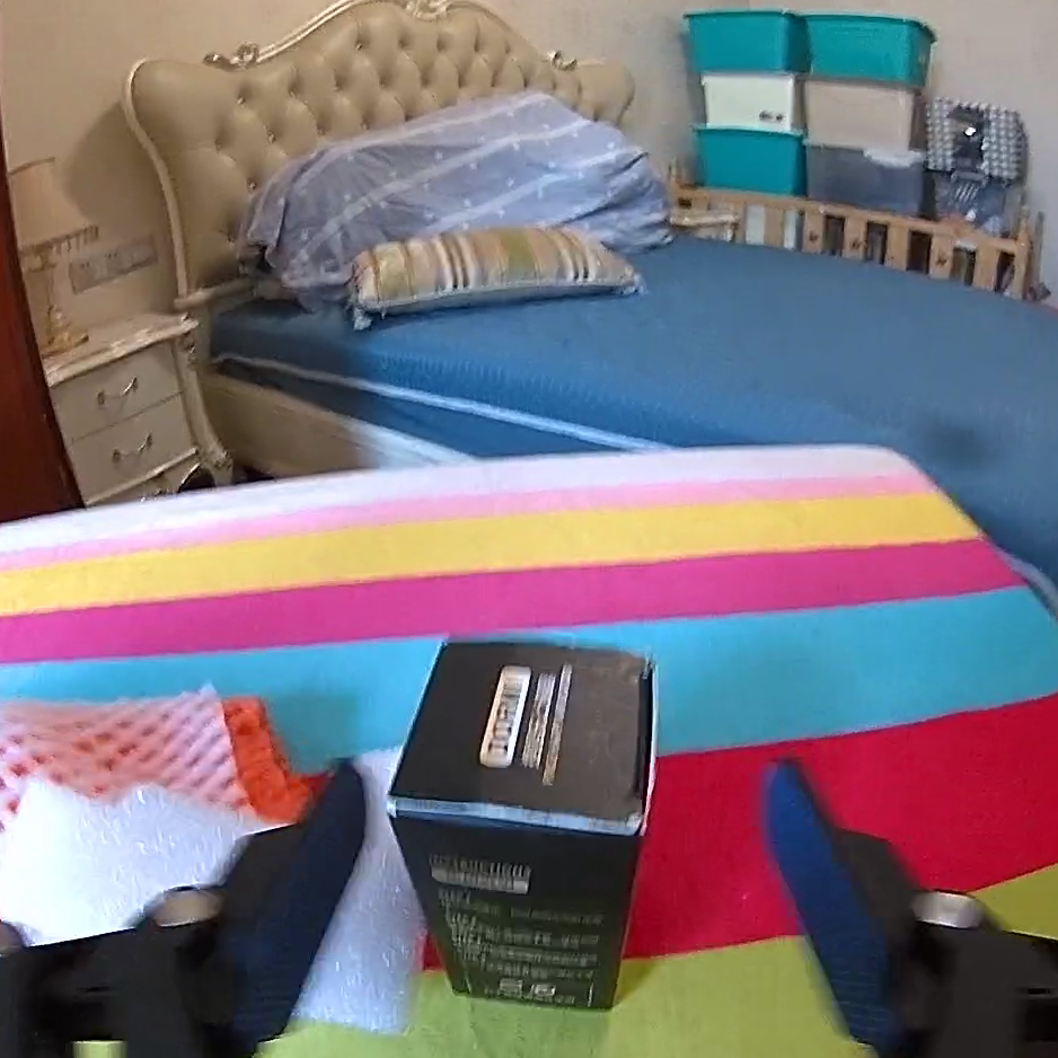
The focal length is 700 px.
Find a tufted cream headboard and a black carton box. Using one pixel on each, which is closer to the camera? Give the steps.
Tufted cream headboard: at (388, 53), depth ≈ 165.4 cm
Black carton box: at (526, 770), depth ≈ 10.3 cm
Comparison: 10.3 < 165.4
Closer to the camera: black carton box
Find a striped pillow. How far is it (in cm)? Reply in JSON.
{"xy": [476, 266], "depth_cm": 122.1}
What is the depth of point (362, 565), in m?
0.305
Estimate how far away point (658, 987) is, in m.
0.151
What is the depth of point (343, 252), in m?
1.427
